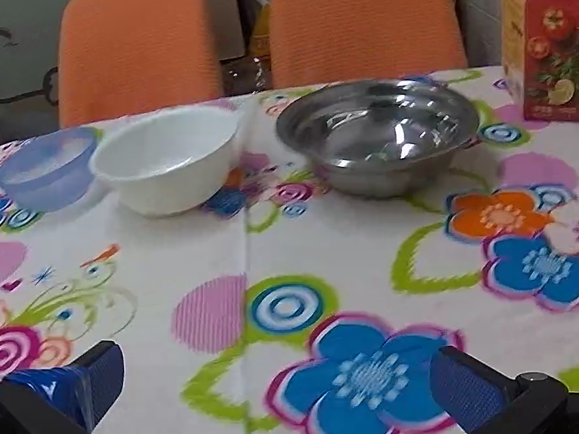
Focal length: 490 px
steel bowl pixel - x=377, y=131
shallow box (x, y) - no shallow box in this image
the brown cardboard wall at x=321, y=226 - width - not in view
